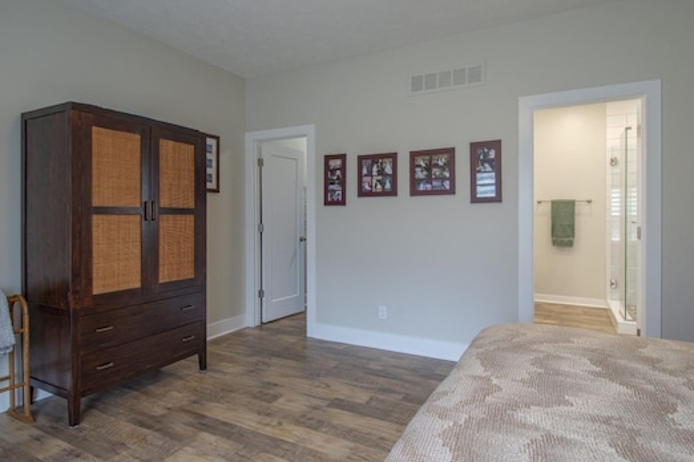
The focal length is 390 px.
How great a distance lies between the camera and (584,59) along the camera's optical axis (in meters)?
2.80

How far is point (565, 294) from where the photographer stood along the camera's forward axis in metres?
5.29

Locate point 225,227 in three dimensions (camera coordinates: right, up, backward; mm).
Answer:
(-1262, 40, -4081)

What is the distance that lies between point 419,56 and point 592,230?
136 inches

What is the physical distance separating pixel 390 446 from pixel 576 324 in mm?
3185

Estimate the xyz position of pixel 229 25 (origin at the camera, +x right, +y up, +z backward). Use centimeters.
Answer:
(-92, 162, -304)

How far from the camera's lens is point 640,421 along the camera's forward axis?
103 cm

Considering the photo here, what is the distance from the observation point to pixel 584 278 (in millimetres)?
5163

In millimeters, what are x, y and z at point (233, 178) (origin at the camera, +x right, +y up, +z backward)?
(-1207, 564, -4160)

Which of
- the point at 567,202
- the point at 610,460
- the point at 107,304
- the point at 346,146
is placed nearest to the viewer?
the point at 610,460

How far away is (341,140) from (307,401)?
2310mm

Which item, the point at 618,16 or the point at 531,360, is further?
the point at 618,16

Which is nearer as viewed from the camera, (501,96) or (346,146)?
(501,96)

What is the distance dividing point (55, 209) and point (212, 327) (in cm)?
196

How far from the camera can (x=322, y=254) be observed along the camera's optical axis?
3897 mm

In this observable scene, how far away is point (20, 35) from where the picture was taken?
99.0 inches

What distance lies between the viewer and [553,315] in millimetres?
4678

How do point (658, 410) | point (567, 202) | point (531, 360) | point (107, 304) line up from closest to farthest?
point (658, 410)
point (531, 360)
point (107, 304)
point (567, 202)

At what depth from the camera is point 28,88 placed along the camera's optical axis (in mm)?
2560

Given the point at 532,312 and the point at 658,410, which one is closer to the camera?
the point at 658,410

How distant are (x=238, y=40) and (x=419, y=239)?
231 centimetres

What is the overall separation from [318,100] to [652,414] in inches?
137

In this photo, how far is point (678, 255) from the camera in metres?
2.63
